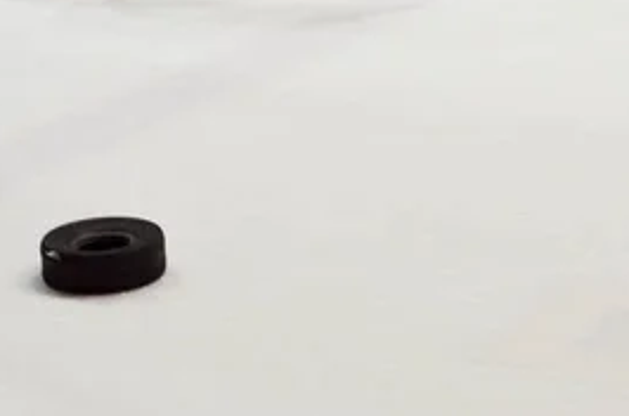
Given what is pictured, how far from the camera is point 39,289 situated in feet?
7.77

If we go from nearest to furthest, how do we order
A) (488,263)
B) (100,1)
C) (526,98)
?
(488,263), (526,98), (100,1)

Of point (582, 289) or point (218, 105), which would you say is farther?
point (218, 105)

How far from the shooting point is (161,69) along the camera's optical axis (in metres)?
3.44

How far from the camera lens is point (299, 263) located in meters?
2.43

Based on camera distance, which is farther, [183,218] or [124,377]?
[183,218]

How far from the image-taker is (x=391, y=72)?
3381mm

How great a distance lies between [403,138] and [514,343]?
889 millimetres

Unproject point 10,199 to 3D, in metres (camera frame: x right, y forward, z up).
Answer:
(-0.48, 2.73, 0.01)

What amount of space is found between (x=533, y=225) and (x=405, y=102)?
69 cm

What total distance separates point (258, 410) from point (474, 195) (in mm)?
815

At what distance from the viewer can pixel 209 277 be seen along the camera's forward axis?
93.9 inches

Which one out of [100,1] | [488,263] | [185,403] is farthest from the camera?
[100,1]

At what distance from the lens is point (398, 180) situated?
2.77 meters

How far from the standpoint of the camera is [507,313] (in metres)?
2.24

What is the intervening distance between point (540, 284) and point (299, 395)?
463 mm

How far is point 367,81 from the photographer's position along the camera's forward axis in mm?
3323

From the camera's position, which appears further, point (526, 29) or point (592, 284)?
point (526, 29)

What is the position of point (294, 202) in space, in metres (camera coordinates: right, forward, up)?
(-0.03, 2.68, 0.01)

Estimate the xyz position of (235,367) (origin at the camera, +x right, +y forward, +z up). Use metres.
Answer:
(-0.10, 2.10, -0.19)

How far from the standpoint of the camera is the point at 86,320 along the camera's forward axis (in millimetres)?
2254

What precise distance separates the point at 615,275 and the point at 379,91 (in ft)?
3.30

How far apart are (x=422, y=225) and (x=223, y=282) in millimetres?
357
